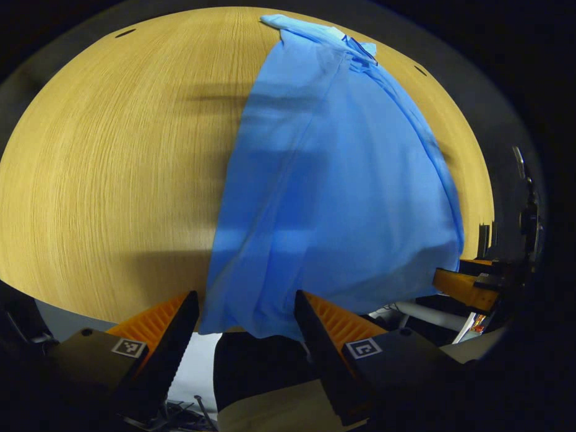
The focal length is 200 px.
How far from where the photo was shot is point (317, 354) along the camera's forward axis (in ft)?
0.290

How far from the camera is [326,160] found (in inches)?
6.63

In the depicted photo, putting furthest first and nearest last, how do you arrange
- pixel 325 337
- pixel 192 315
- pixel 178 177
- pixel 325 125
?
pixel 325 125 > pixel 178 177 > pixel 192 315 > pixel 325 337

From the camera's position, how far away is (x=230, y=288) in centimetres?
13.4

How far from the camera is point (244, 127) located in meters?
0.153

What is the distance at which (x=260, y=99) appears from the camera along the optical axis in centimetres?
16.0

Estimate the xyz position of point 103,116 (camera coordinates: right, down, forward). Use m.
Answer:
(-0.178, -0.122, 0.109)

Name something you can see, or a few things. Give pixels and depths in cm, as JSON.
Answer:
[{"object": "wooden table", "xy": [111, 180], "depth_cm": 11.5}, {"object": "blue shirt", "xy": [334, 180], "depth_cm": 16.9}]

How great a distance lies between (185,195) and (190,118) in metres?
0.081

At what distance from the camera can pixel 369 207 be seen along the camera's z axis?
0.181 metres

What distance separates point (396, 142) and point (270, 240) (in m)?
0.203

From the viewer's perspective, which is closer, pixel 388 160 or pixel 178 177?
pixel 178 177

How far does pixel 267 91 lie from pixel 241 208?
0.453ft

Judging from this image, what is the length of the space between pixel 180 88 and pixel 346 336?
0.868ft

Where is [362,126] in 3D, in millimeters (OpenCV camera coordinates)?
(87, -109, 187)

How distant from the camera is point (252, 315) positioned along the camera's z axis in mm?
134

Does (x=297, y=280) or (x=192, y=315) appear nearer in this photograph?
(x=192, y=315)

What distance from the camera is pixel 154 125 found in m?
0.129
